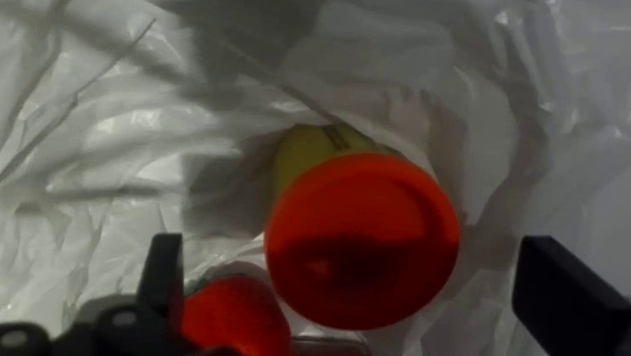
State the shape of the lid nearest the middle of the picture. The lid is round.
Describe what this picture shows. A yellowish container with a round orange-red lid lies on crinkled white plastic beside another red object, with black gripper parts at the edges.
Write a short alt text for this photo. Black gripper over a red-topped container on crumpled white plastic.
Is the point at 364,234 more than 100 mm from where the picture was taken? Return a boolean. True
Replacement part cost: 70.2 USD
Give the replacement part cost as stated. 70.2 USD
